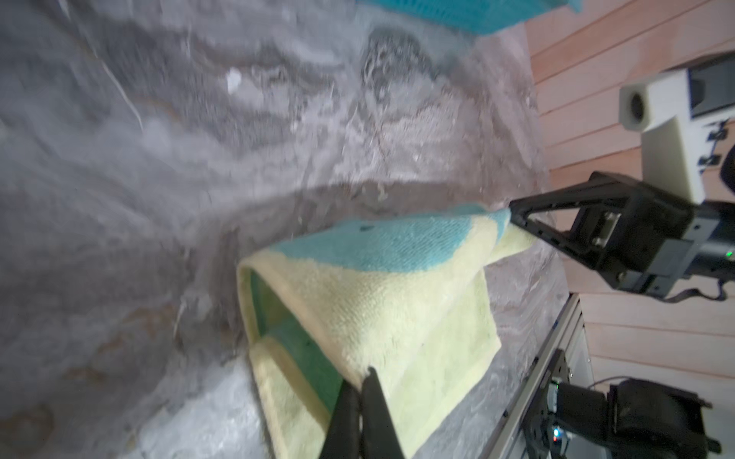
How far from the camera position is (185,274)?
0.386 ft

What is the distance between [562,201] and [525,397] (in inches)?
10.71

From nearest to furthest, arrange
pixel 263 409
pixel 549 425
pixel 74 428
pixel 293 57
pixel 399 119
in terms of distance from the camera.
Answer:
pixel 74 428, pixel 263 409, pixel 293 57, pixel 399 119, pixel 549 425

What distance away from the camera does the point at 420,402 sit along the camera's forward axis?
0.200 meters

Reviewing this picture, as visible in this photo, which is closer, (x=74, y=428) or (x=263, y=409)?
(x=74, y=428)

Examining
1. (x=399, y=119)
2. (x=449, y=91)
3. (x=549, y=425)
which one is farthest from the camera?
(x=549, y=425)

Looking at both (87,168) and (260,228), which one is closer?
(87,168)

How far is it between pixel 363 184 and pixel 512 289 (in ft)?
0.941

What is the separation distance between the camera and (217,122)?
0.133 meters

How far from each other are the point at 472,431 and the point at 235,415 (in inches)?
9.59

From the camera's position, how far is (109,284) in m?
0.102

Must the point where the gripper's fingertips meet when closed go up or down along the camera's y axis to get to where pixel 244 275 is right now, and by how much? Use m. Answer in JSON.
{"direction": "up", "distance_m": 0.033}

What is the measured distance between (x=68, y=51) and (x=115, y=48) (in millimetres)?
15

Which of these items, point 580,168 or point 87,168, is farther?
point 580,168

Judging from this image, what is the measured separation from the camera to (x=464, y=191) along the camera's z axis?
0.295m

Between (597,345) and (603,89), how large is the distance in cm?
53.0

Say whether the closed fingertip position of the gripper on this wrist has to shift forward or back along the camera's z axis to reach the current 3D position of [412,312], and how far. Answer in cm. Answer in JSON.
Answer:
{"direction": "forward", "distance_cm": 1.9}

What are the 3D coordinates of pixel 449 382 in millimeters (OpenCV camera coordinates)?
(80, 121, 228)

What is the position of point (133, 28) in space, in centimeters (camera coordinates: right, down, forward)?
(-10.0, -8.7, 11.4)

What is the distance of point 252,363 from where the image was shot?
0.430 ft

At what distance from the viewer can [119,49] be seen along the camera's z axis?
110 millimetres

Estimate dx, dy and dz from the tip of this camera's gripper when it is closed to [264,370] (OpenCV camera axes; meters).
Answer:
(-0.048, 0.013, 0.037)

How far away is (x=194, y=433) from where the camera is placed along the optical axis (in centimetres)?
11.4

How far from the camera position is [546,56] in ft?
1.851

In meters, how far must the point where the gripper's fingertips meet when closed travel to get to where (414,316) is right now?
0.036

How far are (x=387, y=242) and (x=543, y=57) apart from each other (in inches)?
27.38

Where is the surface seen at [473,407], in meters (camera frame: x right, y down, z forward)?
(0.116, 0.164, 0.264)
